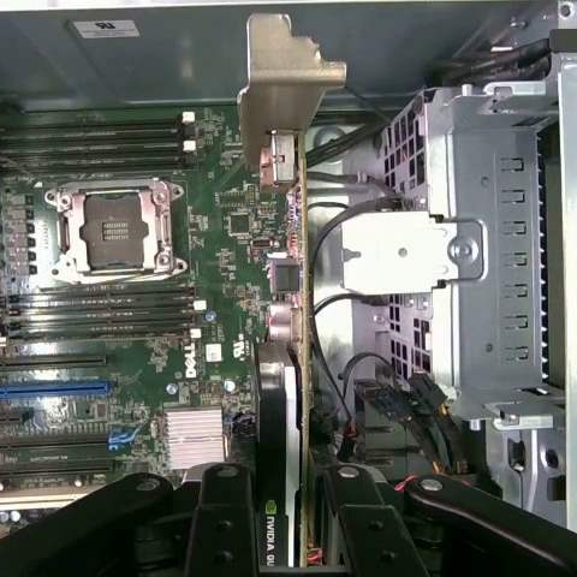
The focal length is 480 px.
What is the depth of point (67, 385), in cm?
35.5
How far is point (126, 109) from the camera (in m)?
0.348
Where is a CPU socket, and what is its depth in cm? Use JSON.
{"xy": [113, 221], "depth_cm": 35.1}
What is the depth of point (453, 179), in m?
0.279
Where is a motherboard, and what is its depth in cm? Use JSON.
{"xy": [100, 243], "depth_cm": 35.1}
